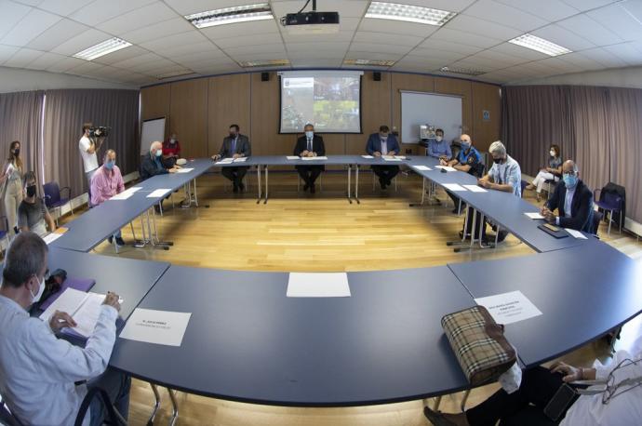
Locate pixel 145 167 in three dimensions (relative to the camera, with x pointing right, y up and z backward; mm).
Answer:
(-2761, 710, -5211)

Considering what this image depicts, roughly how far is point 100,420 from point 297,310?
36.6 inches

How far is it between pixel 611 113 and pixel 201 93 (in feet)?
28.8

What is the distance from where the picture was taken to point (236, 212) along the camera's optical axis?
225 inches

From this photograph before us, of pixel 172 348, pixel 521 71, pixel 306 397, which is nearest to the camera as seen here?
pixel 306 397

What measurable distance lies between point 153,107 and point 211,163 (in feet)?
13.5

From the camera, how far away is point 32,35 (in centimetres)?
353

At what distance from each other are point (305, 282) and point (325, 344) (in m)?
0.54

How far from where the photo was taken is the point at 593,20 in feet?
11.1

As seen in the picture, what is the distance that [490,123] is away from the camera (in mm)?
9352

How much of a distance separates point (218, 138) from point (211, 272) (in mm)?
7592

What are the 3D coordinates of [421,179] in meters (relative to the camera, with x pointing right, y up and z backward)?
(2.46, 0.81, -8.16)

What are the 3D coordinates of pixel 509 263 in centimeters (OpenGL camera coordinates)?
(120, -32, -210)

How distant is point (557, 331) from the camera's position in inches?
57.0

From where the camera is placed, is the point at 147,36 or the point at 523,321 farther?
the point at 147,36

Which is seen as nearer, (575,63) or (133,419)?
(133,419)

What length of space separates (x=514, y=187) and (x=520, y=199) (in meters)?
0.48

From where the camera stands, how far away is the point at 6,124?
14.9 ft

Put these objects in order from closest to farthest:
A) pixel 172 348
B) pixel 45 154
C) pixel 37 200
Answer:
pixel 172 348 < pixel 37 200 < pixel 45 154

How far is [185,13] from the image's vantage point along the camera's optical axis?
3672 millimetres

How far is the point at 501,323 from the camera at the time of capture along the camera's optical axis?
1.51 metres

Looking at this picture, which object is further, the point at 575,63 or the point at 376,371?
the point at 575,63

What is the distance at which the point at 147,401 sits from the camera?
2006mm
